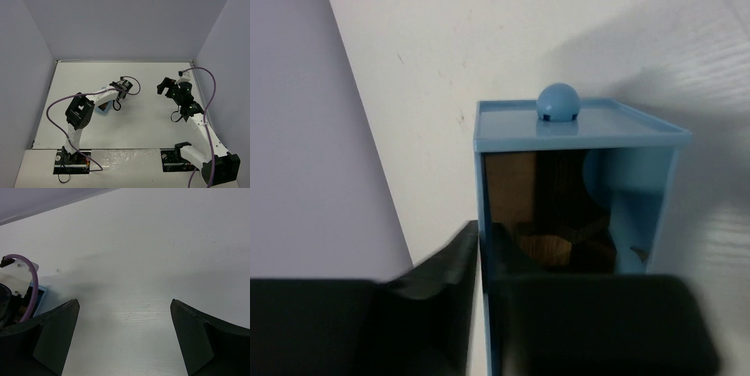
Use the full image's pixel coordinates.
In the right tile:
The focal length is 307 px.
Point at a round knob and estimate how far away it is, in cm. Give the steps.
Pixel: (558, 102)
Opposite edges: (536, 102), (580, 102)
Apparent span = 580 − 536 = 44 px
Actual span ≈ 1.8 cm
Distance = focal length × actual span / apparent span = 307 × 1.8 / 44 = 12.6 cm
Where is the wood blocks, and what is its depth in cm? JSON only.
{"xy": [512, 184], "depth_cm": 15.5}
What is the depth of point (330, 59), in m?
0.52
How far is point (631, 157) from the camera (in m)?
0.14
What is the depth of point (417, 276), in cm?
8.1
